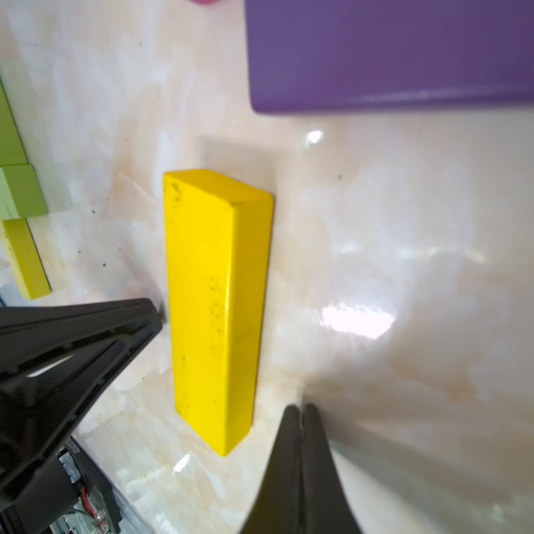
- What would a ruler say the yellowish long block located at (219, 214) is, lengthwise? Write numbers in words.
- Nine centimetres.
